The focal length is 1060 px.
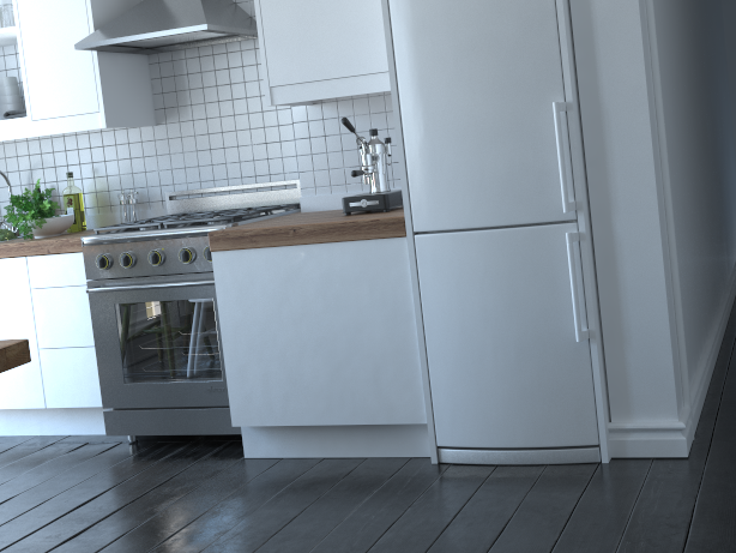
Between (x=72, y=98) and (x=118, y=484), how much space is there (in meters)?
1.70

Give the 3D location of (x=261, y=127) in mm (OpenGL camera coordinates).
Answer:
(-475, 670, -4754)

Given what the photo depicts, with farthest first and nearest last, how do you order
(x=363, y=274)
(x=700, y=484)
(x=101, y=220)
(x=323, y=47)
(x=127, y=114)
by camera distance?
(x=101, y=220) → (x=127, y=114) → (x=323, y=47) → (x=363, y=274) → (x=700, y=484)

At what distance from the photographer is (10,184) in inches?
206

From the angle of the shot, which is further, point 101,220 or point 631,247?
point 101,220

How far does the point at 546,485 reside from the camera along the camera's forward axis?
133 inches

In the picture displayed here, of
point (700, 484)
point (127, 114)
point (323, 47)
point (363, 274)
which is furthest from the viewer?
point (127, 114)

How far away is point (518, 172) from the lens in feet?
11.3

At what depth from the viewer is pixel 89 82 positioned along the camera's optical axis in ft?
15.1

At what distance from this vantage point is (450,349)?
365 cm

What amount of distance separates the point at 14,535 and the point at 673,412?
7.18 ft

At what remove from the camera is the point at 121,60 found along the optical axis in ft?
15.5

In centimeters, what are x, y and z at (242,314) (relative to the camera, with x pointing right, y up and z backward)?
(-46, -14, -397)

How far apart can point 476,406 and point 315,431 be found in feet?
2.24

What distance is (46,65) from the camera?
4.68m

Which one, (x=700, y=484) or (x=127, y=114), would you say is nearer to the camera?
(x=700, y=484)

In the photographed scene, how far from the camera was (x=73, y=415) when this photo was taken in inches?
190

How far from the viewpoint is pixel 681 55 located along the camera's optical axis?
449 centimetres

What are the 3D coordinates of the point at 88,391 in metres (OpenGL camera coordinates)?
(-1.20, -0.49, -4.70)

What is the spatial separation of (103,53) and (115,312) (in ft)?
3.73

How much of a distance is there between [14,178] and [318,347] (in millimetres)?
2244

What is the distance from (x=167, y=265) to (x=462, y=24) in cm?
159

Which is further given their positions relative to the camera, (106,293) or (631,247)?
(106,293)
